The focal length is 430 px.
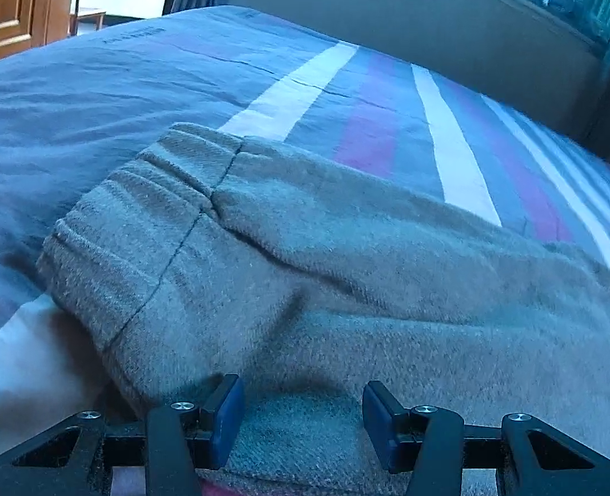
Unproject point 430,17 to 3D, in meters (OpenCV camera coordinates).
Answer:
(0.542, -1.011, 1.589)

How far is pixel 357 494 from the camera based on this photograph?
0.117 metres

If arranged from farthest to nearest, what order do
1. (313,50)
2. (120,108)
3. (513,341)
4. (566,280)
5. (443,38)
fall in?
(443,38), (313,50), (120,108), (566,280), (513,341)

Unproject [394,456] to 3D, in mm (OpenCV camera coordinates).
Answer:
(23, 52, 95)

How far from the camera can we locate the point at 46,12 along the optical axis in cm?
162.9

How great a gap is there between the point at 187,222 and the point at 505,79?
1.930 meters

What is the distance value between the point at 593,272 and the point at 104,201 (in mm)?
339

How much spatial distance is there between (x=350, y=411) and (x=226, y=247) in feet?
0.280

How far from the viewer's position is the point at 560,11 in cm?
158.6

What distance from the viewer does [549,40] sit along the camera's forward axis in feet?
5.113

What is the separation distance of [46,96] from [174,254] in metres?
0.273

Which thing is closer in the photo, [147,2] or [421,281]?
[421,281]

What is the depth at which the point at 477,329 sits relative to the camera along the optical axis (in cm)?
18.7

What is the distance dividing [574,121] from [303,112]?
6.255ft

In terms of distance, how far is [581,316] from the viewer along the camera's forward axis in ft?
0.759

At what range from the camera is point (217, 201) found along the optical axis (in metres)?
0.196

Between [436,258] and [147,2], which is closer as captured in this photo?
[436,258]

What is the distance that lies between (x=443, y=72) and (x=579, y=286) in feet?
5.549

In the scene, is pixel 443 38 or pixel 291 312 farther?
pixel 443 38

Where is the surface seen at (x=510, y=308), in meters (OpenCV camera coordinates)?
(0.116, 0.032, 0.217)

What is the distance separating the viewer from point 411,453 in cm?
9.4

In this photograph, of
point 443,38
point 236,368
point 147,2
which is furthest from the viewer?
point 147,2

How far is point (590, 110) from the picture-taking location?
5.440 feet
